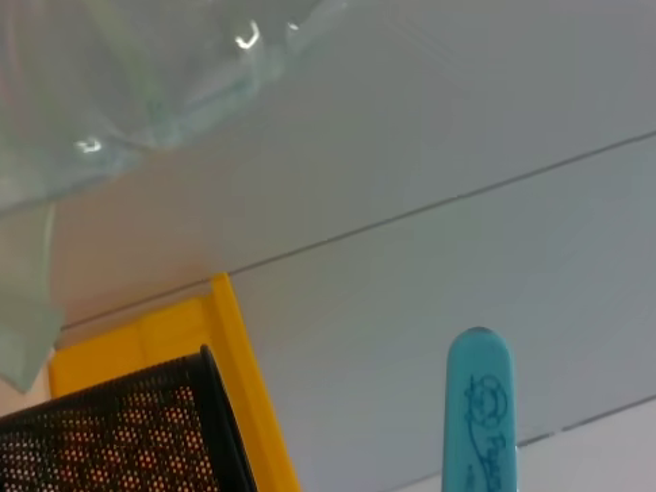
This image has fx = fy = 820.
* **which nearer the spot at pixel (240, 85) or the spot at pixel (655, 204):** spot at pixel (240, 85)
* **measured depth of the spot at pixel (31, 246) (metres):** 0.322
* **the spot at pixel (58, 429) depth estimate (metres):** 0.274
